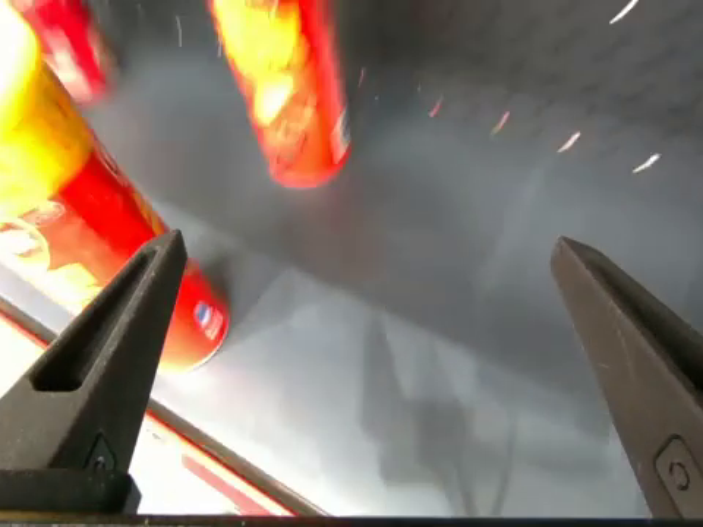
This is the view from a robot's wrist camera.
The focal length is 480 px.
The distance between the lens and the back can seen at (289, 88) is 31.8 cm.
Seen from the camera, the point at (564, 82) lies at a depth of 33.6 cm.
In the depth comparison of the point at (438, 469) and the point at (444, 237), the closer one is the point at (438, 469).
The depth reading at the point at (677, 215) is 35.3 cm.
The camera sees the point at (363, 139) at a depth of 42.0 cm.
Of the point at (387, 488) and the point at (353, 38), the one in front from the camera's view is the point at (387, 488).
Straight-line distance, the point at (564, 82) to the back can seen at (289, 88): 19.0 cm.
